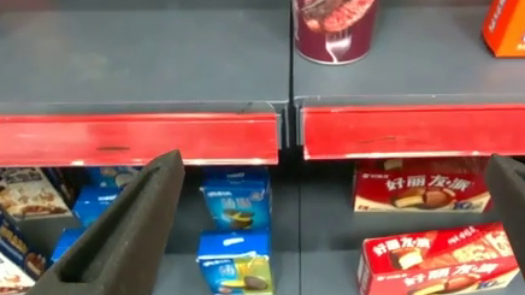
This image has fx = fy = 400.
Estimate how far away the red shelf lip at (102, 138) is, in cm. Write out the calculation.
Actual size ≈ 3.7 cm
Endpoints: (102, 114), (103, 163)
Size in pixels = √((103 - 102)² + (163 - 114)²) = 49 px
Depth = focal length · actual size / size in pixels = 400 · 3.7 / 49 = 30.2 cm
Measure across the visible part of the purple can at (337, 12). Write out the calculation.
Actual size ≈ 6.0 cm
Endpoints: (293, 12), (376, 12)
Size in pixels = 376 - 293 = 83 px
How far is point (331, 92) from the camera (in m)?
0.291
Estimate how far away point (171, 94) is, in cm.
28.7
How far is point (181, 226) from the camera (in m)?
0.638
